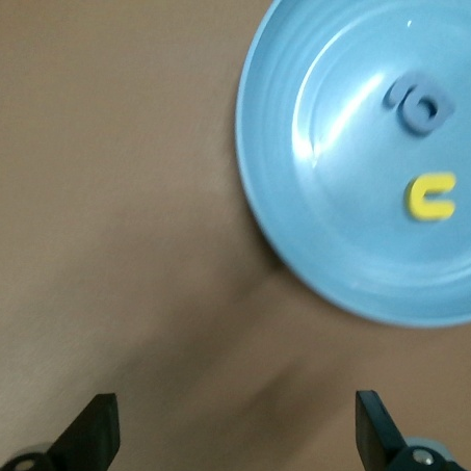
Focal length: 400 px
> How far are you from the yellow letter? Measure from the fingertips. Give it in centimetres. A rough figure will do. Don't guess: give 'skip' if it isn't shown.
About 14 cm straight-line.
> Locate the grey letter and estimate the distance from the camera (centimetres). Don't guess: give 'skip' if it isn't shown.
418,103, 21 cm
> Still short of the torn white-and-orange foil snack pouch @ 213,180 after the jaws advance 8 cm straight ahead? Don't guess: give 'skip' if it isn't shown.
skip
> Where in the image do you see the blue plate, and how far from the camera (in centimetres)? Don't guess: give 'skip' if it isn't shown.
346,270, 21 cm
